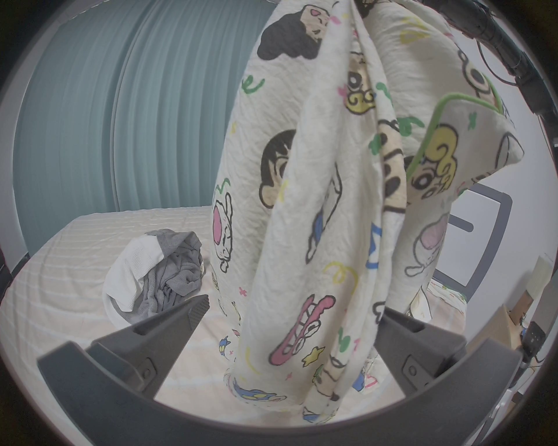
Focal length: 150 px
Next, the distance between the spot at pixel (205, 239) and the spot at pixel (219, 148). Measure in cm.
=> About 95.9 cm apart.
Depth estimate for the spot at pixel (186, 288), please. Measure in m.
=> 0.322 m, roughly.
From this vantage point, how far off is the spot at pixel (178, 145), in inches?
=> Depth: 40.8 in.
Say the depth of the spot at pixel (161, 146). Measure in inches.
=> Somewhere near 38.0 in.
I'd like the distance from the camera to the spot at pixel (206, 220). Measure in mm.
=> The depth is 829 mm.
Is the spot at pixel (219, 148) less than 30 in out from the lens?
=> Nope
